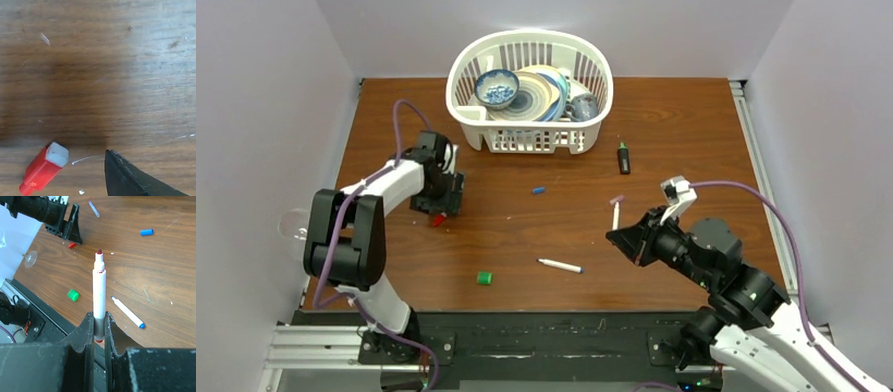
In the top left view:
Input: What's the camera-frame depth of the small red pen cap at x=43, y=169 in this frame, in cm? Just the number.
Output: 15.0
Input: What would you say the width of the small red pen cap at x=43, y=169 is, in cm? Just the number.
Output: 1.6
